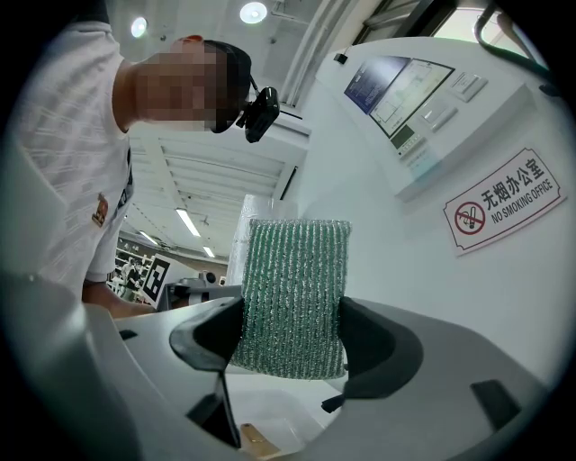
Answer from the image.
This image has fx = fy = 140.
Relative to the camera, pixel column 193, row 172 sits at a depth of 69.2 inches.
Comparing pixel column 336, row 178 with pixel column 379, row 266, the object at greater depth is pixel column 336, row 178.
The z-distance from the camera to pixel column 170, row 234 is 137.1 inches.
